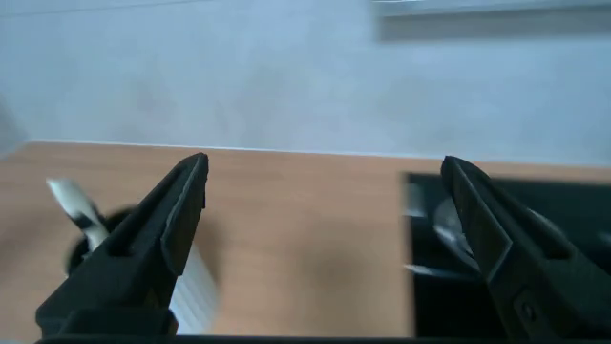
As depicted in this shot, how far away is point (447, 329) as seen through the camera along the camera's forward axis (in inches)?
19.14

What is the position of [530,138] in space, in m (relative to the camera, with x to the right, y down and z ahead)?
(0.553, -0.080, 0.751)

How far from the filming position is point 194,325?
49.1 centimetres

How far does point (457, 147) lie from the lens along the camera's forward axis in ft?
2.63

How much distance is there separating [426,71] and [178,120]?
688mm

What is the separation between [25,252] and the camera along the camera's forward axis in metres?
0.70

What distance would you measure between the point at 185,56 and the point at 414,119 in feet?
1.96

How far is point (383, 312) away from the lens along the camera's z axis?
0.51m

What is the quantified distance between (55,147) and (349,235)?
3.528ft

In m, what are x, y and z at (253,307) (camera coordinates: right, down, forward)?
(-0.086, 0.237, 0.542)

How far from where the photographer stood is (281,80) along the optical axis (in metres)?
0.78

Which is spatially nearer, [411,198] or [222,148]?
[411,198]

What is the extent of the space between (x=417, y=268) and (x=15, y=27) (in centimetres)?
116.4

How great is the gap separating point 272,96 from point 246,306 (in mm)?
506

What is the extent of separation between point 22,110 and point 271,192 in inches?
36.06

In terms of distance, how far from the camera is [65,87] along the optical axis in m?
0.93

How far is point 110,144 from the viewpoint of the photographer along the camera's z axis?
1.05 metres

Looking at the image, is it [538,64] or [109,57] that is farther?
[109,57]

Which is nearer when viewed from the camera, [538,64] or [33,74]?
[538,64]

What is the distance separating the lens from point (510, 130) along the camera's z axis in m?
0.75

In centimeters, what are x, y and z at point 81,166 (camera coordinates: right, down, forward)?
(-68.6, -1.3, 96.4)
